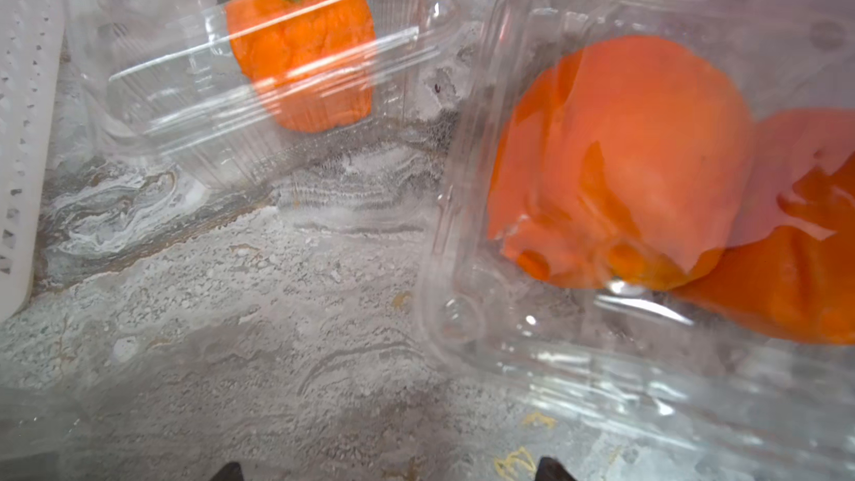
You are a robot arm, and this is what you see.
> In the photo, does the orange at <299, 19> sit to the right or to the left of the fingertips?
Left.
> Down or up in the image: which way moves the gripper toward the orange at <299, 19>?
Up.
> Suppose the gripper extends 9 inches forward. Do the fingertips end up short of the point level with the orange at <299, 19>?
Nope.
